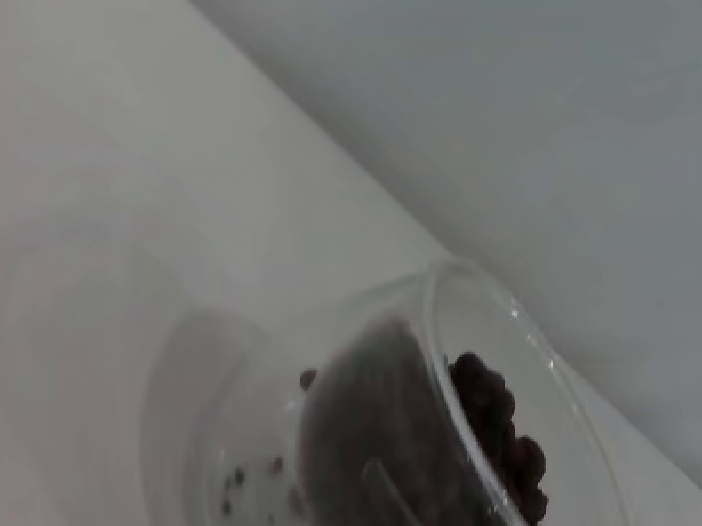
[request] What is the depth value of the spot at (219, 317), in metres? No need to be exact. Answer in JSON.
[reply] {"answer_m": 0.31}
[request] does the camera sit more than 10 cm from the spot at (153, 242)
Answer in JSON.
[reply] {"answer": true}
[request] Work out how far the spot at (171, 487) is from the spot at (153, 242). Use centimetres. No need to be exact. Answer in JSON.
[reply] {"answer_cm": 7}
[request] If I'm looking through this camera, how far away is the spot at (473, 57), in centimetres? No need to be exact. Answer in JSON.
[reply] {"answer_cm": 45}
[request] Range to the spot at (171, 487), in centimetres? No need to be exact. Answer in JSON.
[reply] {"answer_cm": 25}
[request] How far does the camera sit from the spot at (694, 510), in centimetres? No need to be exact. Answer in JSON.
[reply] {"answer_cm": 65}
